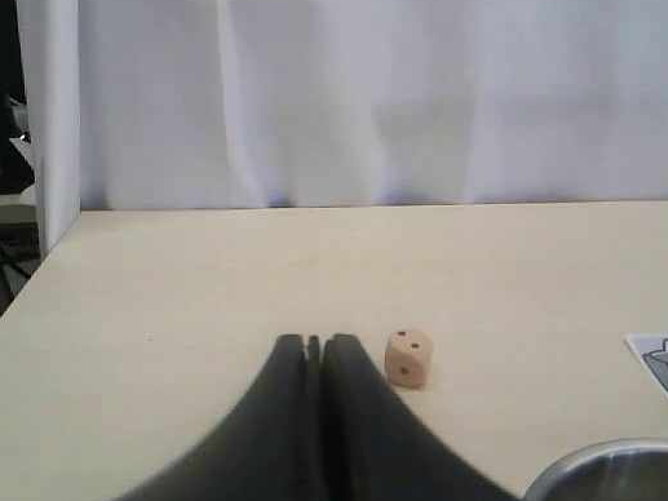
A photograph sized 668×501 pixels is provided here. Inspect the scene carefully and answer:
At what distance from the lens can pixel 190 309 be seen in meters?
0.52

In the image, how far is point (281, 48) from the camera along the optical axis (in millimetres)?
608

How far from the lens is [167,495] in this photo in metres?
0.06

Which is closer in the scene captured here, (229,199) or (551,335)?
(551,335)

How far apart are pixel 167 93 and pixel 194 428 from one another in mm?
355

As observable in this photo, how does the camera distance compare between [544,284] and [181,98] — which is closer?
[544,284]

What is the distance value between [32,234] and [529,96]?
0.59m

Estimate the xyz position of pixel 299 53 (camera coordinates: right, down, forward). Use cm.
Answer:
(-3.4, -19.0, 61.1)

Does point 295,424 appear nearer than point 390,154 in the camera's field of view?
Yes

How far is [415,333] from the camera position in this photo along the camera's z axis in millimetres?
440

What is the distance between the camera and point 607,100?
0.65 metres

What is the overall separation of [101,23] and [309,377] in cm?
59.0

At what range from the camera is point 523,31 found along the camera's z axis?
0.61m

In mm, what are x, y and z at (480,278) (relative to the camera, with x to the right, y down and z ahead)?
(128, 24, 562)

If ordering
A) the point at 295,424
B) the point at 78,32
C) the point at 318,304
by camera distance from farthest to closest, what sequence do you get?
the point at 78,32, the point at 318,304, the point at 295,424

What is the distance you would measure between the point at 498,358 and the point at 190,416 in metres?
0.22

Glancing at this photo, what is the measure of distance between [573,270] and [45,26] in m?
0.52

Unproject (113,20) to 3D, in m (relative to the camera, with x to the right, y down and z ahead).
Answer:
(-0.206, -0.215, 0.593)

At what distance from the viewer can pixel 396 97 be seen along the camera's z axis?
0.64 m

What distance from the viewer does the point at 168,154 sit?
0.66m

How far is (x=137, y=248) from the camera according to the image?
61.6cm

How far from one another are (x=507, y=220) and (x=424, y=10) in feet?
0.74

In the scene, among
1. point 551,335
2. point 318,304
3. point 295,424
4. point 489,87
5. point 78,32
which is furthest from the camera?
point 489,87
